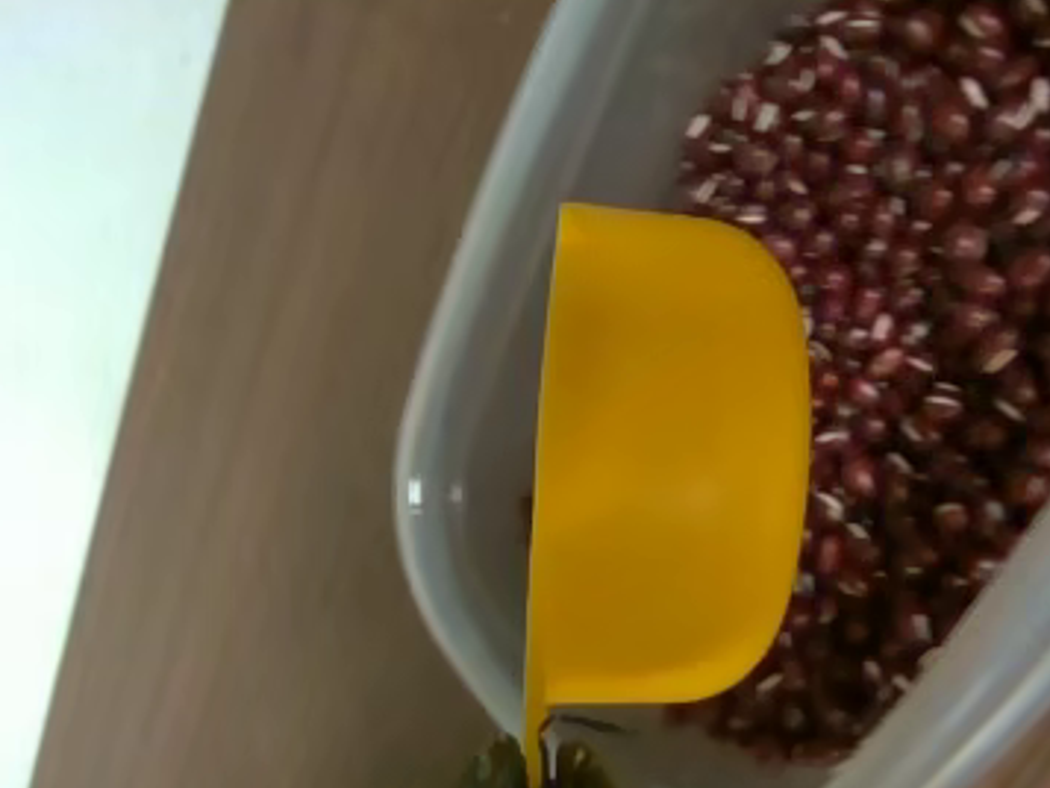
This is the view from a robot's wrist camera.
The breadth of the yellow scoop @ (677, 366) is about 3.0 centimeters.
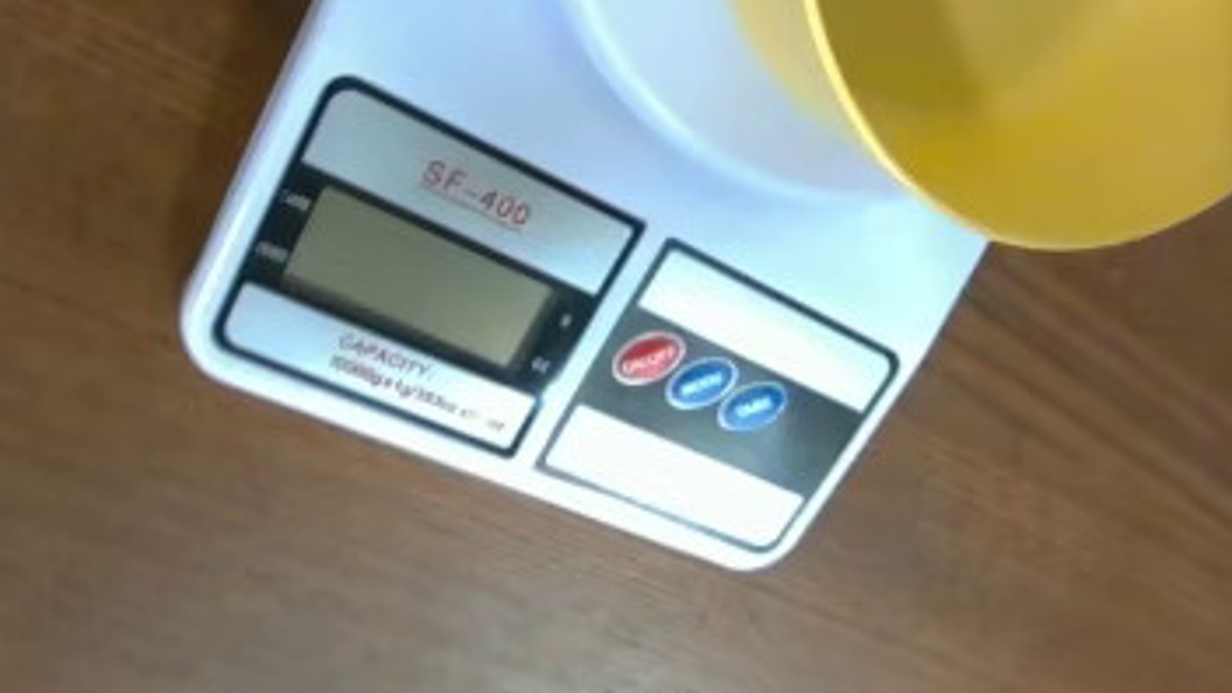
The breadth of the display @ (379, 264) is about 1.9 centimeters.
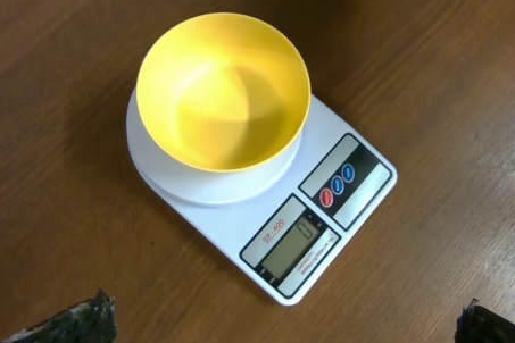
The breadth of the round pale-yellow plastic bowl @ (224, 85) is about 12.0 centimeters.
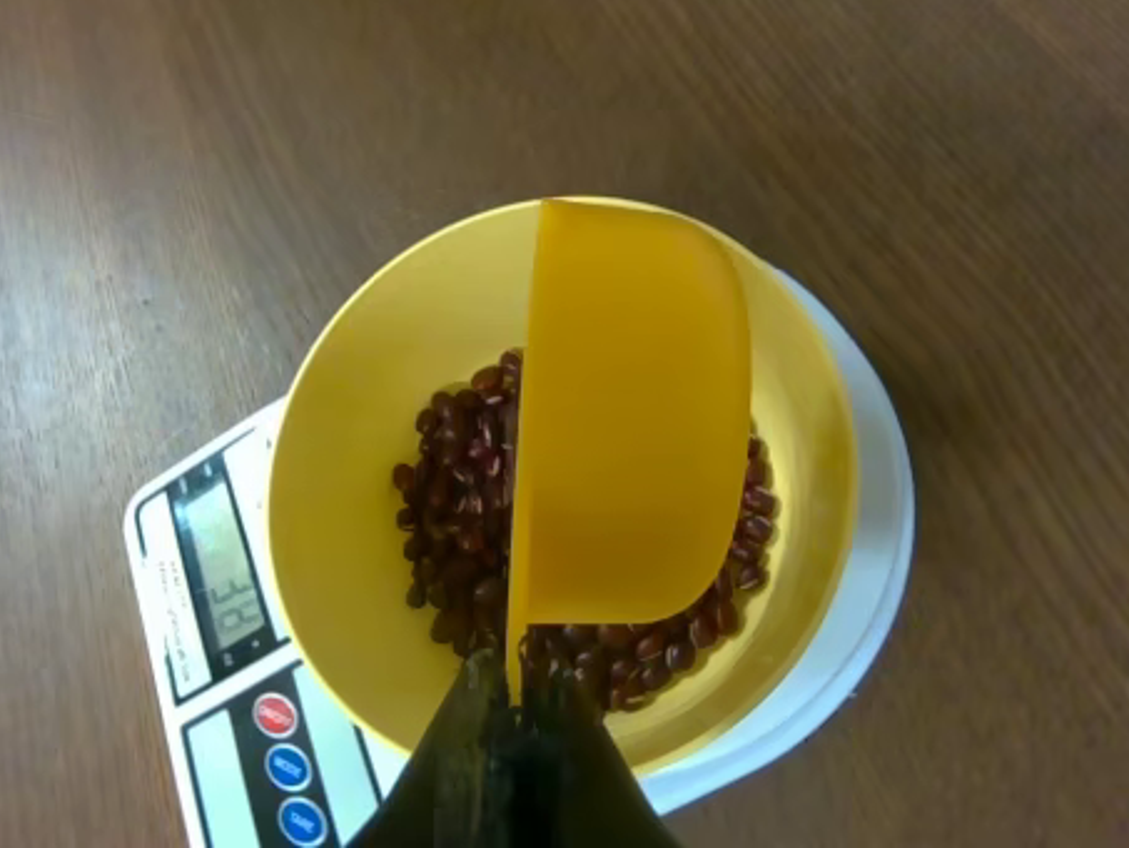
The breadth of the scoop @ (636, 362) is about 3.1 centimeters.
